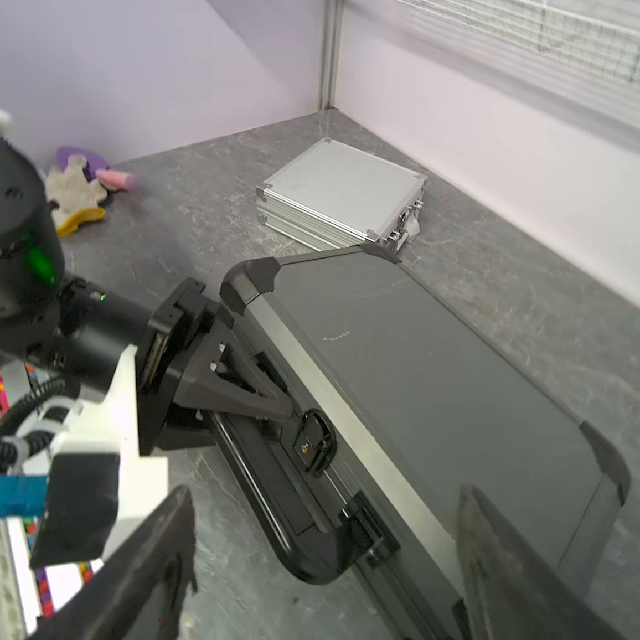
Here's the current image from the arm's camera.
Forward distance along the tool axis, fingertips to the black latch seen at <315, 440>? 112 mm
Estimate the left/right move needed to align the gripper with the black latch seen at <315, 440>. Left 5 mm
